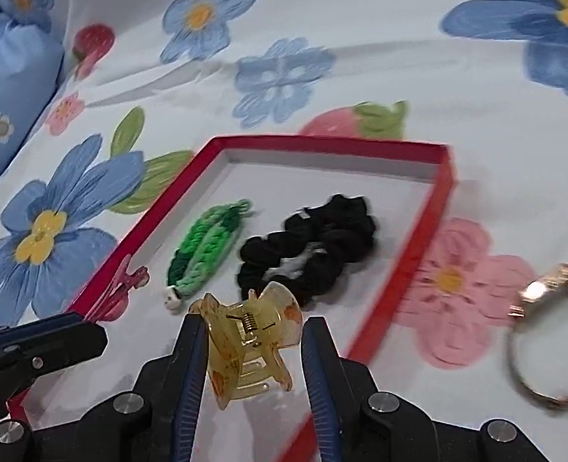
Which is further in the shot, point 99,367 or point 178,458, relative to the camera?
point 99,367

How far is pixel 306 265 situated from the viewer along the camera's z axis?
217mm

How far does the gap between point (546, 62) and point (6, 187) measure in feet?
2.189

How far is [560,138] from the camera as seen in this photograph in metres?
0.203

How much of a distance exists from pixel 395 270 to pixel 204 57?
34.2 cm

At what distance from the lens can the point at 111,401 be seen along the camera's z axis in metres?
0.075

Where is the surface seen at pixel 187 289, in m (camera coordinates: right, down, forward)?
(-0.063, 0.039, 0.259)

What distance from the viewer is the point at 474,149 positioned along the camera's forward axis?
0.230 m

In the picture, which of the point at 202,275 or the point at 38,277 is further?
the point at 38,277

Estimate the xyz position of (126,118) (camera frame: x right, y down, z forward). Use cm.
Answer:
(-18.9, -13.6, 44.8)

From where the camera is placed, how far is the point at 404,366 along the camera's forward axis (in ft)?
0.580

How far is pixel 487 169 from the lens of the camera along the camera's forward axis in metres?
0.218

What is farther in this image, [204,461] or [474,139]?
[474,139]

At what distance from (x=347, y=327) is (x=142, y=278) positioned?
16.7 cm

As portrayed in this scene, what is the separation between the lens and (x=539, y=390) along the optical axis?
0.140 m

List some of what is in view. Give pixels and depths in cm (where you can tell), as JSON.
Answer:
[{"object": "metal bracelet watch", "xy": [564, 343]}, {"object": "red-rimmed white tray", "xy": [430, 219], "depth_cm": 20.0}, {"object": "black scrunchie", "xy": [309, 248], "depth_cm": 23.2}, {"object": "green braided band", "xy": [207, 248]}]

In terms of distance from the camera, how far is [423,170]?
232mm

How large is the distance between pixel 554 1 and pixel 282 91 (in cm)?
28.0
